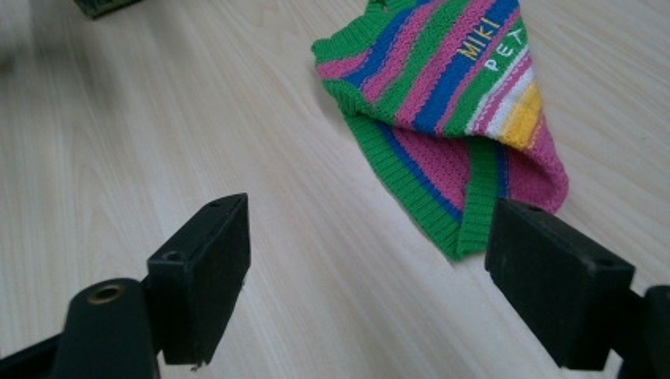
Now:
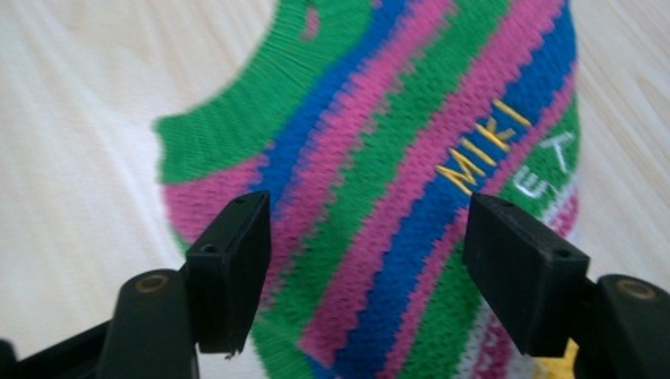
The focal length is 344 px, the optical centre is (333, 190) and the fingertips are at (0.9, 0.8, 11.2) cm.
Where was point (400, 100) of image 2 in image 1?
[436, 18]
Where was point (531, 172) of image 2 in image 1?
[504, 46]
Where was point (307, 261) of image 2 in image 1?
[397, 85]
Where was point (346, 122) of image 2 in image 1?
[411, 29]
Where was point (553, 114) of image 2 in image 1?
[510, 22]
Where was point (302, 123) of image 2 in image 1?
[391, 30]
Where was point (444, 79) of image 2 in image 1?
[457, 9]
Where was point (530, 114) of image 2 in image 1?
[499, 22]
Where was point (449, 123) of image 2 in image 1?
[460, 29]
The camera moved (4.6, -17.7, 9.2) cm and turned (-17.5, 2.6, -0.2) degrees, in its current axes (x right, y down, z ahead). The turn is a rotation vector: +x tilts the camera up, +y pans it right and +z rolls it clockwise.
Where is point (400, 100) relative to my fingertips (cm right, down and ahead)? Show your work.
In image 1: (436, 18)
Lens distortion: small
Corrected for the turn = (436, 18) rotated by (17.5, -2.6, 0.2) degrees = (443, -138)
Parallax in y = -138 - 100 = -238 px
Pixels from centre = -138 - 190 = -328 px
Depth = (focal length * move down - pixels from centre * move ahead) / parallax = (344 * (-17.7) - (-328) * 9.2) / (-238) = (-6088.8 - (-3017.6)) / (-238) = -3071.2 / (-238) = 12.9 cm
Right of the camera = (x - centre x) * depth / focal length = (400 - 333) * 12.9 / 344 = 2.5 cm
Down from the camera = (y - centre y) * depth / focal length = (100 - 190) * 12.9 / 344 = -3.4 cm
Offset = (right, down, depth) - fingertips = (2.5, -3.4, 12.9) - (0.9, 0.8, 11.2) = (1.6, -4.2, 1.7) cm
Would the fingertips close on that exact spot? no
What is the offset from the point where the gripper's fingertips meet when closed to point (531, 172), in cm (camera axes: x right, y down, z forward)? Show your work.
In image 1: (504, 46)
Lens distortion: small
Corrected for the turn = (504, 46) rotated by (17.5, -2.6, 0.2) degrees = (518, -94)
Parallax in y = -94 - 172 = -266 px
Pixels from centre = -94 - 190 = -284 px
Depth = (focal length * move down - pixels from centre * move ahead) / parallax = (344 * (-17.7) - (-284) * 9.2) / (-266) = (-6088.8 - (-2612.8)) / (-266) = -3476 / (-266) = 13.1 cm
Right of the camera = (x - centre x) * depth / focal length = (531 - 333) * 13.1 / 344 = 7.5 cm
Down from the camera = (y - centre y) * depth / focal length = (172 - 190) * 13.1 / 344 = -0.7 cm
Offset = (right, down, depth) - fingertips = (7.5, -0.7, 13.1) - (0.9, 0.8, 11.2) = (6.6, -1.5, 1.9) cm
Would the fingertips close on that exact spot? no
